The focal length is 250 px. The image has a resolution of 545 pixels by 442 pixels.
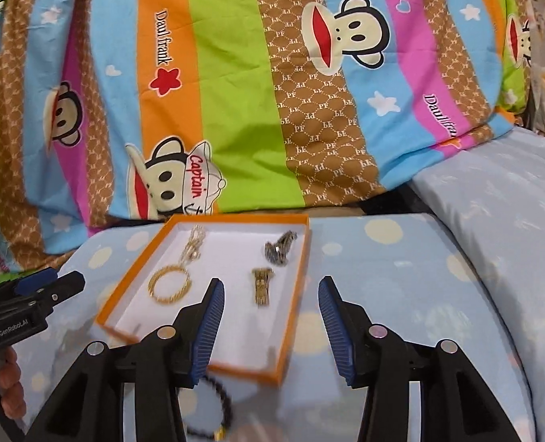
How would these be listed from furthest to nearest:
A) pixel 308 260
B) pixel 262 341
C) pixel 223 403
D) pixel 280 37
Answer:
pixel 280 37 > pixel 308 260 > pixel 262 341 > pixel 223 403

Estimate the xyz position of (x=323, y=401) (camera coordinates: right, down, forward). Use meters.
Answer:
(0.040, 0.141, 0.154)

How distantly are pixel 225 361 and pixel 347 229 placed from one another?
0.222m

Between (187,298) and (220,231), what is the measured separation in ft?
0.390

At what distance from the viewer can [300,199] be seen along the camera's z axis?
42.4 centimetres

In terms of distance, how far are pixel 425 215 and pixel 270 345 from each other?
0.918ft

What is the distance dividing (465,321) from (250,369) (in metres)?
0.211

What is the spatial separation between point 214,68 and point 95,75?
29.5cm

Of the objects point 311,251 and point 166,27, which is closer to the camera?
point 311,251

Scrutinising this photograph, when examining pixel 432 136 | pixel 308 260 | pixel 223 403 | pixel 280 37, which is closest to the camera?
pixel 223 403

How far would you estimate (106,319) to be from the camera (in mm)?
220

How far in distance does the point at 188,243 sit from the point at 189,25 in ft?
1.499

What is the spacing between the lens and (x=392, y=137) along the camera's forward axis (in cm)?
38.3

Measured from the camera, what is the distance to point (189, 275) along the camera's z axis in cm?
29.6

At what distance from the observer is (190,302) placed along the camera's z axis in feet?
0.850

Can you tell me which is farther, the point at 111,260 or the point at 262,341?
the point at 111,260

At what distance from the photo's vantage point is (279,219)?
32.8 cm

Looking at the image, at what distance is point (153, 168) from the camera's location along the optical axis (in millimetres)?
433

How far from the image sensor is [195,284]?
282 mm

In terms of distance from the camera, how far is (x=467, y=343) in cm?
15.5

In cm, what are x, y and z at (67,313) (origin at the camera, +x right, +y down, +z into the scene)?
(-30.4, 13.6, 25.6)

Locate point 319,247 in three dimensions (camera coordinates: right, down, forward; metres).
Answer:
(0.058, 0.033, 0.302)

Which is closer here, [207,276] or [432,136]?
[207,276]
